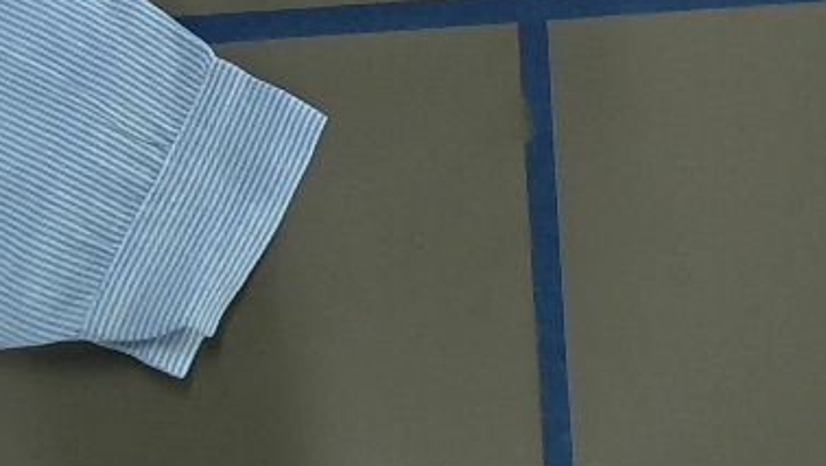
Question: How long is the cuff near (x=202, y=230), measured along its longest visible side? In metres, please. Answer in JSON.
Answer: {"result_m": 0.102}

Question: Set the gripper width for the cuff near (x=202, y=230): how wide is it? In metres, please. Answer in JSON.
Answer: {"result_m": 0.043}

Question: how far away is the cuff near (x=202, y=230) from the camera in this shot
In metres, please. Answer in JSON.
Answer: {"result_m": 0.343}

